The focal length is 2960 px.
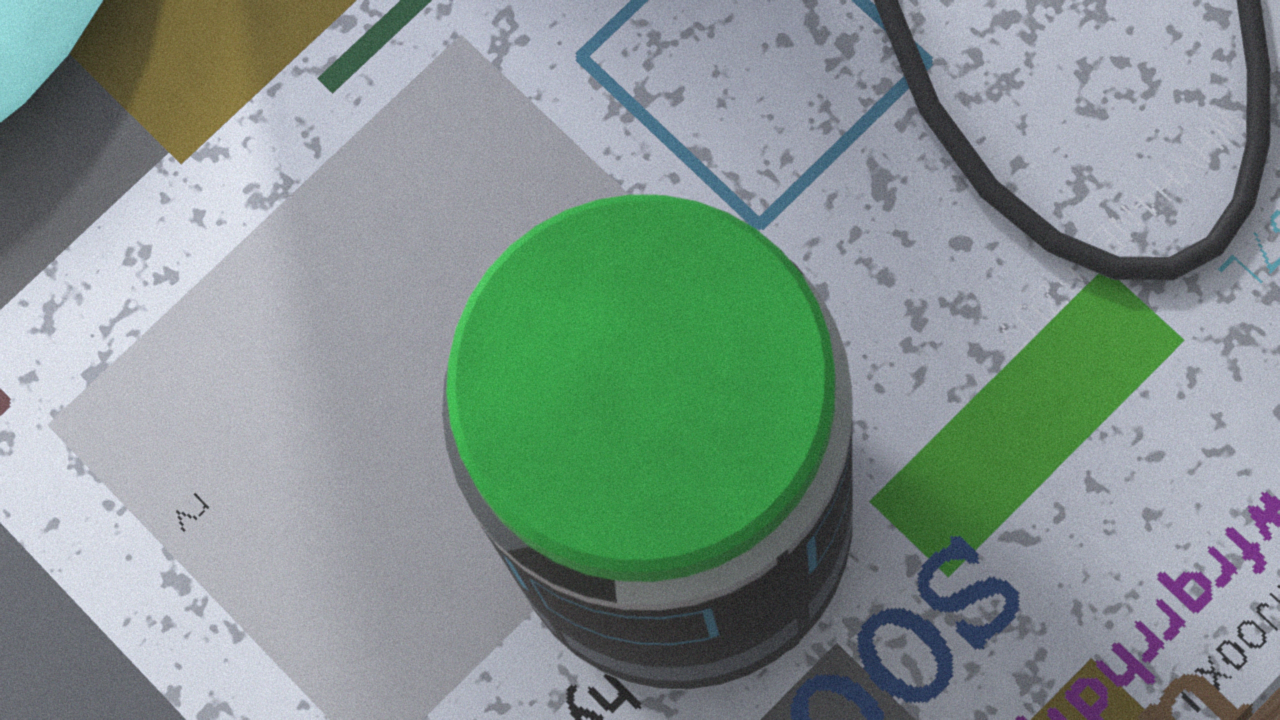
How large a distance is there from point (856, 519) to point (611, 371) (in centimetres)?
15.5

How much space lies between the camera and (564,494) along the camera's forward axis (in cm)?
57.5

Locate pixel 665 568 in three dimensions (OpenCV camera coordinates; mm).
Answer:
(5, 40, 571)

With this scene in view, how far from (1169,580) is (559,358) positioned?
19.9 cm

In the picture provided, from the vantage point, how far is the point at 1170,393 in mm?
721

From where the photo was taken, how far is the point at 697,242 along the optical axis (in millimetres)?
585

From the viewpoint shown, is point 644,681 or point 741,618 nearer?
point 741,618

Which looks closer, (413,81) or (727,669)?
(727,669)

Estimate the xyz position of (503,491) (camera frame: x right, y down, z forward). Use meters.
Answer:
(-0.027, 0.026, 0.576)

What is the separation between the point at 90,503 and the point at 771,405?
0.227 metres

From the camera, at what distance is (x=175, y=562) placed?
2.390ft

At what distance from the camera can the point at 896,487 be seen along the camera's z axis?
2.363 feet

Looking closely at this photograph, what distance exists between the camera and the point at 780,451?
57.4 cm

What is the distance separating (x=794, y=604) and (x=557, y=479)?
97 mm

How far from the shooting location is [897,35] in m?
0.743

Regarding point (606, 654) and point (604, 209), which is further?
point (606, 654)

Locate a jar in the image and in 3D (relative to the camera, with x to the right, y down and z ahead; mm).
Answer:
(656,438), at (3, 15, 576)

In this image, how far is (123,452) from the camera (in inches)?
28.99
